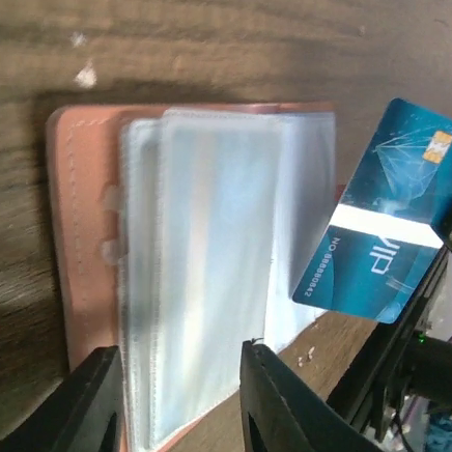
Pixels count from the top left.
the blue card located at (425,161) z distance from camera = 14.9 centimetres.
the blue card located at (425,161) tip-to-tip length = 8.4 centimetres.
